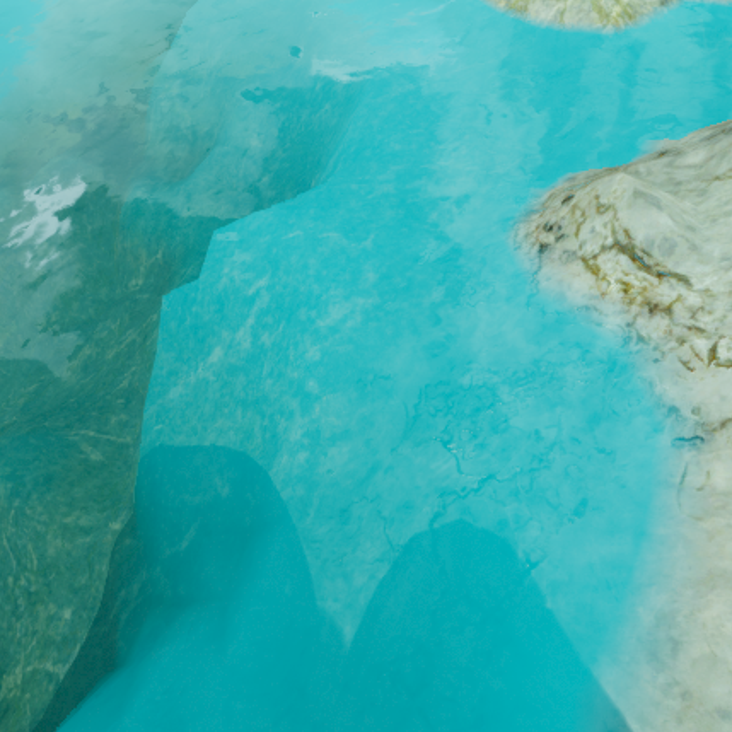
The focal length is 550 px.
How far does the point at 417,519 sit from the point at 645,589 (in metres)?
2.53

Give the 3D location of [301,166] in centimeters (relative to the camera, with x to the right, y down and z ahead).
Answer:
(-162, -524, 1508)

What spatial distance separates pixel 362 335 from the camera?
772 centimetres

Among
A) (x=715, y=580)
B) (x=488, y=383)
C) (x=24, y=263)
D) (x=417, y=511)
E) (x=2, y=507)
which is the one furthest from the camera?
(x=24, y=263)

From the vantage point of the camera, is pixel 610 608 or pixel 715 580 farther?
pixel 610 608

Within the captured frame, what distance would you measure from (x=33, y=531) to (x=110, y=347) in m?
5.90

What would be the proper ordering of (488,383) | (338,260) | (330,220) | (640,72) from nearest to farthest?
(488,383) → (338,260) → (330,220) → (640,72)

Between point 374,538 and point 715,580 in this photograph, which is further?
point 374,538

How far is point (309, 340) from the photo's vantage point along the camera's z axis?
8.13 metres

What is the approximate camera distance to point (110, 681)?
26.0 ft

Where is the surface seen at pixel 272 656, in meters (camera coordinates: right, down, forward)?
(-1.03, 3.26, 6.09)

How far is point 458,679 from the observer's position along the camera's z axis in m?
4.96

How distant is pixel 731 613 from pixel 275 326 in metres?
7.13

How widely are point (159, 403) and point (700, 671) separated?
9286 millimetres

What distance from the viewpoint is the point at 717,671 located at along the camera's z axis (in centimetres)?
382

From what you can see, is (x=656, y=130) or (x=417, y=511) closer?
(x=417, y=511)

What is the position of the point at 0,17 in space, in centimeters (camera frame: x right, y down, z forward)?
(-1588, -1525, 2704)

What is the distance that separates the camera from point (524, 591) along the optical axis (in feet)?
16.8

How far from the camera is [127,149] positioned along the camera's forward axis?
2344 cm

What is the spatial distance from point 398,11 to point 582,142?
30.1 ft

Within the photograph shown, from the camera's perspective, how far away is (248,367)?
30.6 feet

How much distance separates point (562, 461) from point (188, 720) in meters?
4.93

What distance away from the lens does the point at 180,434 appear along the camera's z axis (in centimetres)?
981
